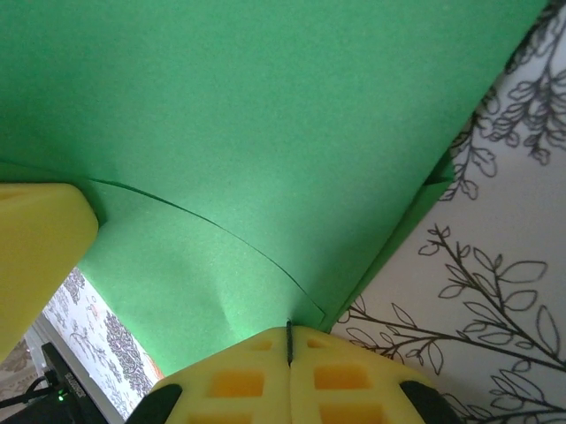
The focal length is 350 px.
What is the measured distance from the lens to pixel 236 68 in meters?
0.064

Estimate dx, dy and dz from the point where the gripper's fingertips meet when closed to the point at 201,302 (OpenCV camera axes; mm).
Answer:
(-27, -8, 11)

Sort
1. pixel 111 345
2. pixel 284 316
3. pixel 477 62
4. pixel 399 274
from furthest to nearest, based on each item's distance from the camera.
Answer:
pixel 111 345, pixel 284 316, pixel 399 274, pixel 477 62

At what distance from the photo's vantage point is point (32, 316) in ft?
0.247

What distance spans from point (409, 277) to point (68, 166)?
0.284 feet

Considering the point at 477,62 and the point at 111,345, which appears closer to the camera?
the point at 477,62

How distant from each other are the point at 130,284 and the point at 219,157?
0.061 m

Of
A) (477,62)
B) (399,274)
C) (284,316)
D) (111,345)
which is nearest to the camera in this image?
(477,62)

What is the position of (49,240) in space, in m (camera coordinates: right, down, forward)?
(-0.054, 0.007, 0.078)

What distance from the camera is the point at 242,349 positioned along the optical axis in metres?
0.076

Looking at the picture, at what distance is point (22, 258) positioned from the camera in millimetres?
72

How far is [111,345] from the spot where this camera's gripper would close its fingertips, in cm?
18.9

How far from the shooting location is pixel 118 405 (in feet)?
0.871

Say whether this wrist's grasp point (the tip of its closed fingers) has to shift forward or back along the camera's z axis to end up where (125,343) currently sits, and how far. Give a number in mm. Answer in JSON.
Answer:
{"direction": "forward", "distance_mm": 114}

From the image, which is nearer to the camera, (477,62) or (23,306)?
(477,62)

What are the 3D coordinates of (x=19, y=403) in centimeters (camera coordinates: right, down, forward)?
(-28.5, 20.5, 36.6)

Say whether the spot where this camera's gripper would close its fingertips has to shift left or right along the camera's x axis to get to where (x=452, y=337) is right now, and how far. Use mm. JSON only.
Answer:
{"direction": "right", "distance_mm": 30}

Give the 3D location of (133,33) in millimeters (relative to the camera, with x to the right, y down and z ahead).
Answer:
(-30, -36, 68)

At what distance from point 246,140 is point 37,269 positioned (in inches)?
2.15

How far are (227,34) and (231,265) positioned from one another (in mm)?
55

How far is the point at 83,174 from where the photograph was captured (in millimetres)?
89

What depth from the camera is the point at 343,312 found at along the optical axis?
7.9 centimetres

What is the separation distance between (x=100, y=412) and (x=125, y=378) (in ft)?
0.472

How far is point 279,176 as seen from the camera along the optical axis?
0.071 m

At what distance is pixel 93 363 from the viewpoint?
0.286 m

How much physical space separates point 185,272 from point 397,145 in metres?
0.070

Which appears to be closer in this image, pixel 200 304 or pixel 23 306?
pixel 23 306
